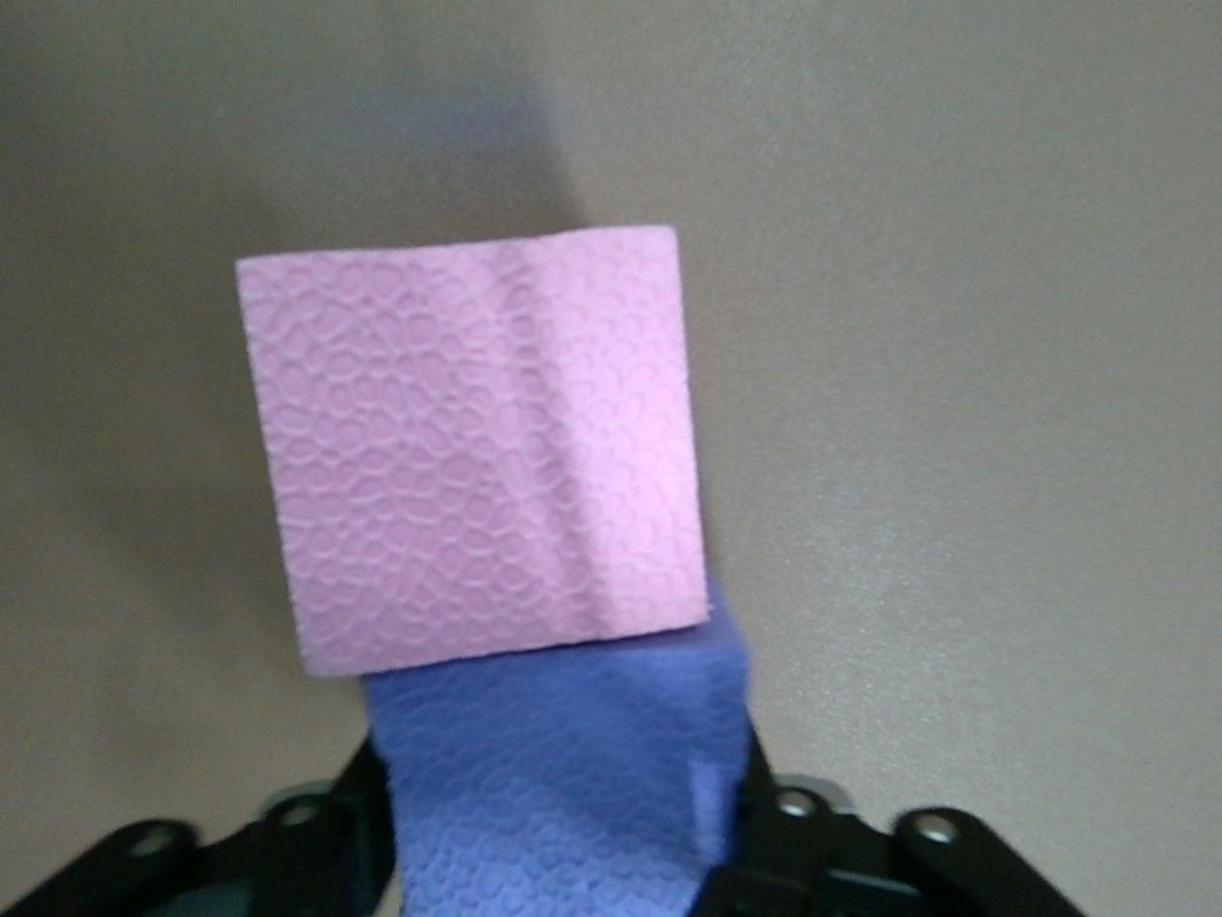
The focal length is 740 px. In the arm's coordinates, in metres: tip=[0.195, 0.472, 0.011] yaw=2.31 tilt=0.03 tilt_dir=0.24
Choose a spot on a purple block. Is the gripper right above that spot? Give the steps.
Purple block: pixel (556, 765)
Where the gripper would land: (566, 730)
Offset right in the picture ≈ 0.002 m
Offset up in the picture ≈ 0.020 m (measured parallel to the ground, though from here the point appears below the landing spot)
Picture right, in the arm's axes = (cos(yaw), sin(yaw)) = (cos(2.31), sin(2.31)) = (-0.674, 0.739)
Picture up, in the arm's axes = (-sin(yaw), cos(yaw)) = (-0.739, -0.674)
Move = offset right · picture right + offset up · picture up = 0.002 · (-0.674, 0.739) + 0.020 · (-0.739, -0.674) = (-0.016, -0.012) m
Goal = tip + move = (0.195, 0.472) + (-0.016, -0.012) = (0.179, 0.460) m
Distance to move = √((-0.016)² + (-0.012)²) = 0.02000 m
Lined up (within 0.02 m)? 0.02000 ≥ 0.02, so no
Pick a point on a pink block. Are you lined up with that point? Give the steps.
Pink block: pixel (478, 449)
Where the gripper would land: (566, 730)
Offset right in the picture ≈ -0.008 m
Offset up in the picture ≈ 0.070 m
Picture right, in the arm's axes = (cos(yaw), sin(yaw)) = (cos(2.31), sin(2.31)) = (-0.674, 0.739)
Picture up, in the arm's axes = (-sin(yaw), cos(yaw)) = (-0.739, -0.674)
Move = offset right · picture right + offset up · picture up = -0.008 · (-0.674, 0.739) + 0.070 · (-0.739, -0.674) = (-0.046, -0.053) m
Goal = tip + move = (0.195, 0.472) + (-0.046, -0.053) = (0.149, 0.419) m
Distance to move = √((-0.046)² + (-0.053)²) = 0.070 m
Lined up (within 0.02 m)? 0.070 ≥ 0.02, so no
